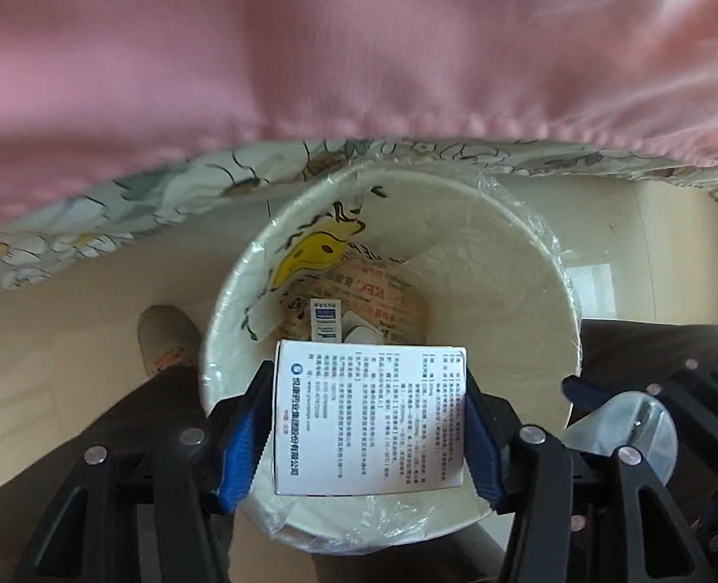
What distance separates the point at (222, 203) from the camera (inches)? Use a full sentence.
Seen from the camera, the point at (222, 203) lies at a depth of 7.4 in.
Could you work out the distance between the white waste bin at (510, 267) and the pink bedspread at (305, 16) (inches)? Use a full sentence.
The white waste bin at (510, 267) and the pink bedspread at (305, 16) are 9.2 in apart.
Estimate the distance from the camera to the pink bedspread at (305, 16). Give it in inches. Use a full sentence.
The pink bedspread at (305, 16) has a depth from the camera of 1.7 in.
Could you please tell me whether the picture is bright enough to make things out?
Yes, the scene is lit well enough to make out the main objects clearly.
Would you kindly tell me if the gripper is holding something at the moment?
Yes, the gripper is holding a white box with printed text.
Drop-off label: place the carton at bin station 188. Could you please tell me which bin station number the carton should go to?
The carton should go to bin station 188.
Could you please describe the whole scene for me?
A gripper holds a white box with Chinese print above a pale, plastic-lined bin that already has a few discarded items inside. Pink fabric hangs across the top of the view, with a floral fabric beneath it. The bin stands on a light tiled floor, and someone's dark trousers and a shoe are also visible.
